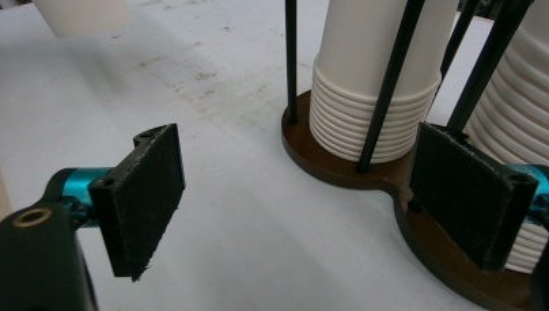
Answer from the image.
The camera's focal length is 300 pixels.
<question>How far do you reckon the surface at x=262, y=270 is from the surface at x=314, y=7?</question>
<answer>38.5 cm.</answer>
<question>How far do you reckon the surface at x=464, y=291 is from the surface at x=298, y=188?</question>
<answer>10.0 cm.</answer>
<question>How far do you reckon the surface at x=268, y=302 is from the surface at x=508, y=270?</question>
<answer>11.5 cm.</answer>
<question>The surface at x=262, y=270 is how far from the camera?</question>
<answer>15.4 cm.</answer>
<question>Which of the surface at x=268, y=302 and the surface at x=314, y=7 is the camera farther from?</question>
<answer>The surface at x=314, y=7.</answer>
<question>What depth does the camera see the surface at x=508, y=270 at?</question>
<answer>14.0 cm.</answer>
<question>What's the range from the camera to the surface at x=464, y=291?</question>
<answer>14.0 cm.</answer>
